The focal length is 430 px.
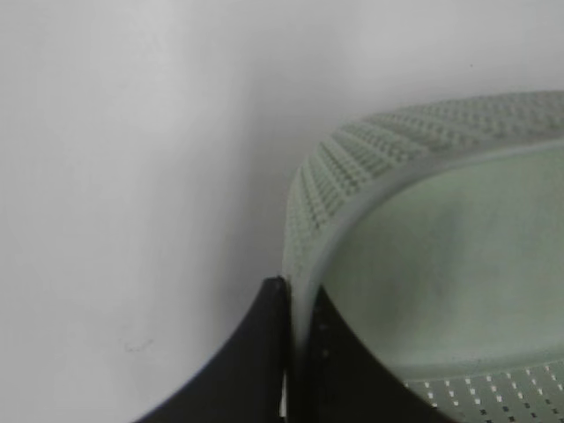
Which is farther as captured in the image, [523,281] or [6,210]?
[6,210]

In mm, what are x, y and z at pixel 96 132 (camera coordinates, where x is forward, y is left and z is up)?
(221, 96, 34)

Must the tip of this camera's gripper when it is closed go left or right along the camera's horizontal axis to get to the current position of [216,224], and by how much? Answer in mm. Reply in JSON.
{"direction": "left", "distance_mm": 40}

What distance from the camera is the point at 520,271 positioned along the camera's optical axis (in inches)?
7.50

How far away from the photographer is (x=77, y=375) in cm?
26.6

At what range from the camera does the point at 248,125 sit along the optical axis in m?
0.224

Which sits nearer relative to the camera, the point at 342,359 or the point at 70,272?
the point at 342,359

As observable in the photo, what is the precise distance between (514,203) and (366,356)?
0.128 m

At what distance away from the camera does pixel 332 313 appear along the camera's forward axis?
9.6cm

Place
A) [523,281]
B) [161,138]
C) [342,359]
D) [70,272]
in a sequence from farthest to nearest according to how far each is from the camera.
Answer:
[70,272]
[161,138]
[523,281]
[342,359]

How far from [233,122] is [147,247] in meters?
0.085

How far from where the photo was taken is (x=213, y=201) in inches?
9.27

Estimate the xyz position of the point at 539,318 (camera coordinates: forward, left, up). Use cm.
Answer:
(20.1, -11.8, -5.5)

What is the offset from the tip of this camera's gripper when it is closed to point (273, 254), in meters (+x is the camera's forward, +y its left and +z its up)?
(0.127, 0.008, 0.001)

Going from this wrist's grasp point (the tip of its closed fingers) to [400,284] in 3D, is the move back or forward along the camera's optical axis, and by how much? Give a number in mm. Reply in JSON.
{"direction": "forward", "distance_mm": 64}

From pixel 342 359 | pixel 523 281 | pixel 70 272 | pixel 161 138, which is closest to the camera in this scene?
pixel 342 359

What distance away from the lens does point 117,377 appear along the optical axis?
268 millimetres

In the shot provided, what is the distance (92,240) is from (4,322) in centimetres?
7.5

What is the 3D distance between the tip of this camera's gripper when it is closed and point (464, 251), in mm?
97

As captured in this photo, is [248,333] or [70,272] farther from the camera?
[70,272]

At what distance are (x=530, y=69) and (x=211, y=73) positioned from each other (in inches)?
6.34

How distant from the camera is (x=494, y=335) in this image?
201 millimetres

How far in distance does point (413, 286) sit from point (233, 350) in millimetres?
123

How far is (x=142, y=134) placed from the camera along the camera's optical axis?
0.730ft

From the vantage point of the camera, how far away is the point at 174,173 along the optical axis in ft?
0.753

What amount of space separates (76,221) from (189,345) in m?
0.098

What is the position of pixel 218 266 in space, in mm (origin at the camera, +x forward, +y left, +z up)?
(248, 38, -39)
